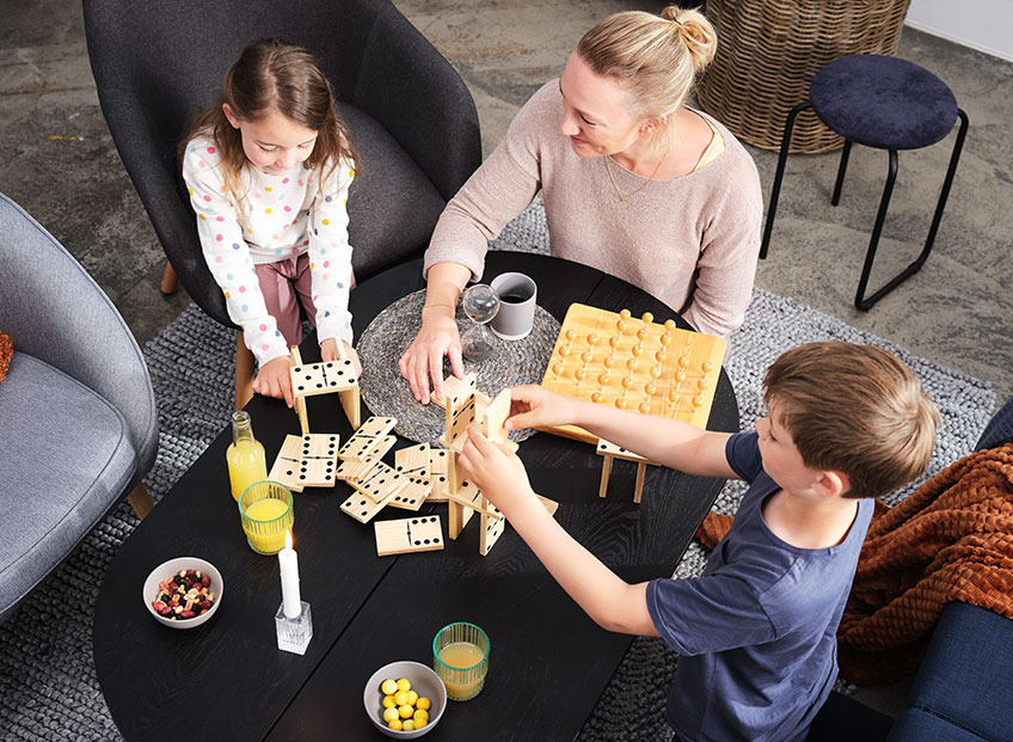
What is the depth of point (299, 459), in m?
1.57
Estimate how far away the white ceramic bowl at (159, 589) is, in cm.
142.2
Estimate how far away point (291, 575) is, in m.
1.27
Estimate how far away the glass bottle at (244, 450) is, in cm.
151.6
